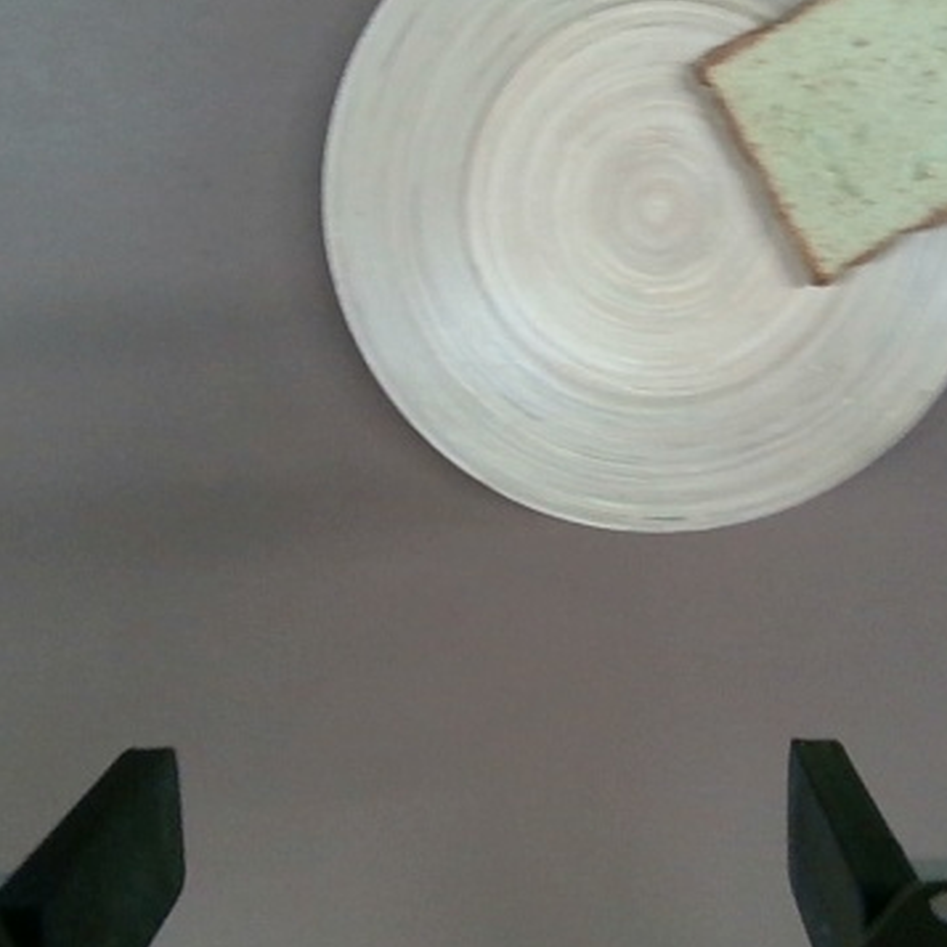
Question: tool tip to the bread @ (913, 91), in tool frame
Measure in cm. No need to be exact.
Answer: 16 right, 16 up, 28 forward

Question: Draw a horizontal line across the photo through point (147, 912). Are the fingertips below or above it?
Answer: Above.

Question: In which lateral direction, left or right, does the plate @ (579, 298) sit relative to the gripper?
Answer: right

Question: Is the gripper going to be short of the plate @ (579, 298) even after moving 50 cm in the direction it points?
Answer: Nope.

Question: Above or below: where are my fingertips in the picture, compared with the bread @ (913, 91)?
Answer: Below.

